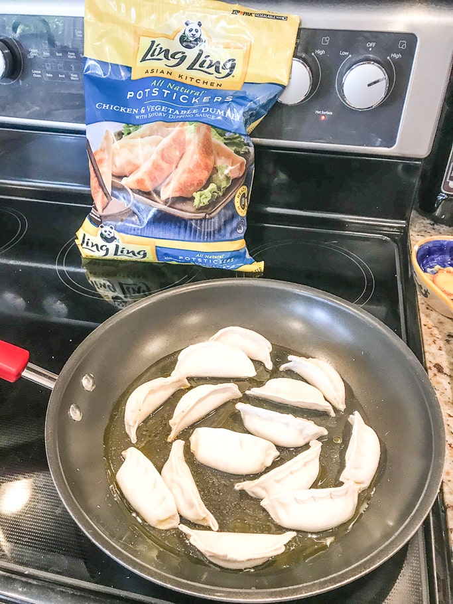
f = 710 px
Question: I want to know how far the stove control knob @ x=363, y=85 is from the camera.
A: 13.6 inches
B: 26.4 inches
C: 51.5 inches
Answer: B: 26.4 inches

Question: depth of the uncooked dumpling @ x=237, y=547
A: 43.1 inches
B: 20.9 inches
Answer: B: 20.9 inches

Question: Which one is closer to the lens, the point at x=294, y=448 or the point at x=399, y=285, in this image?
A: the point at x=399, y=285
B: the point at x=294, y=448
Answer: B: the point at x=294, y=448

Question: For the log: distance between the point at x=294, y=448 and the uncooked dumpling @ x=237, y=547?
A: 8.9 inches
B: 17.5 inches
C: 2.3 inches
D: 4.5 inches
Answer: D: 4.5 inches

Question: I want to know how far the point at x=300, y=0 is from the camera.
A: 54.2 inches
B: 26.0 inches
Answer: B: 26.0 inches

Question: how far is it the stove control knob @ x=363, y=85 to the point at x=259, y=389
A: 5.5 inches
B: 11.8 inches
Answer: B: 11.8 inches

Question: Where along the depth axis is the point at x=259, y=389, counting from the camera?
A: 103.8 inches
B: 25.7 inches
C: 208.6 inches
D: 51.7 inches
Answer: B: 25.7 inches

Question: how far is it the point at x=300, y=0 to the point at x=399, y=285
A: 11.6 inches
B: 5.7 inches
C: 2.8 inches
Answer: A: 11.6 inches

